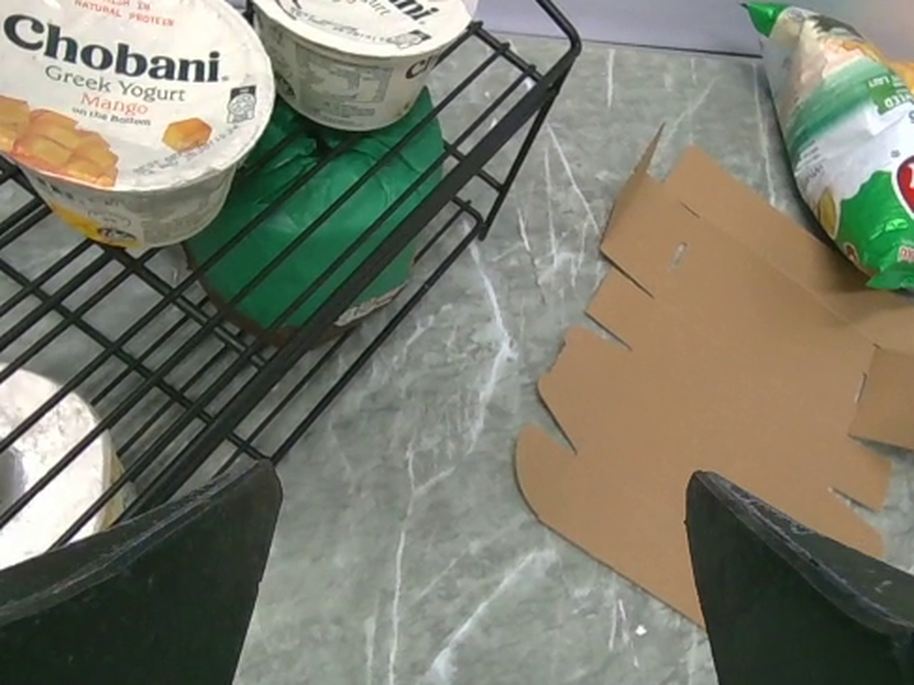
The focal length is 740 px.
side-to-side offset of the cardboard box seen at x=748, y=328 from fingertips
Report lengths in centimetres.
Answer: Right 18.2 centimetres
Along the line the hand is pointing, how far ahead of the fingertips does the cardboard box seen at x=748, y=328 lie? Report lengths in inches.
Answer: 12.1 inches
